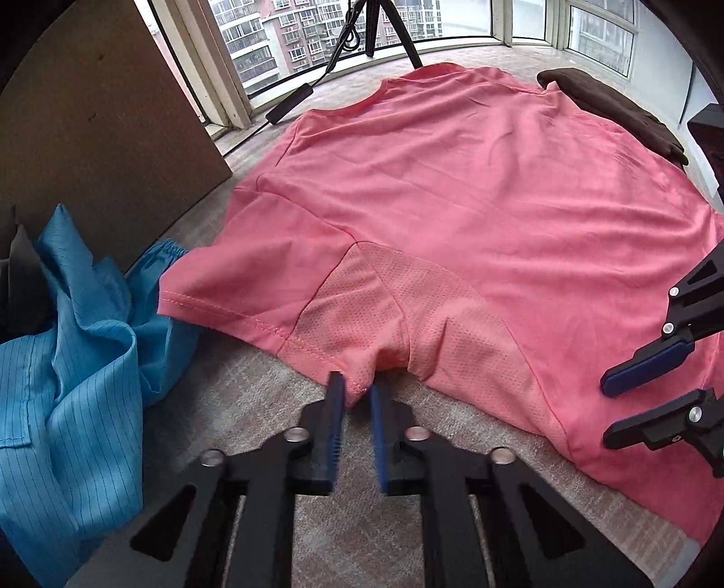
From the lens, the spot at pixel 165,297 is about thirteen centimetres away.
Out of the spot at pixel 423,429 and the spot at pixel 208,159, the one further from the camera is the spot at pixel 208,159.
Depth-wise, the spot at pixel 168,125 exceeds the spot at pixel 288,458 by eleven centimetres.
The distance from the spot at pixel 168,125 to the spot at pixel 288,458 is thirty centimetres.
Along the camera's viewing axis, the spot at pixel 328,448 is seven centimetres out.
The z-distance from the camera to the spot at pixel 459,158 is seventeen centimetres.
